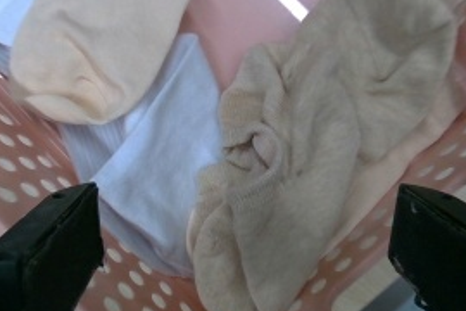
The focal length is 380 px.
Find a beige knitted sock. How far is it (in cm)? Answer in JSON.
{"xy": [99, 28], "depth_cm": 18.5}
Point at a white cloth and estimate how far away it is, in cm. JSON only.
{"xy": [142, 154], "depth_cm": 17.7}
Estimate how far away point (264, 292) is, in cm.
18.9
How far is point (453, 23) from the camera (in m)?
0.161
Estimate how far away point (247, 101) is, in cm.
20.2
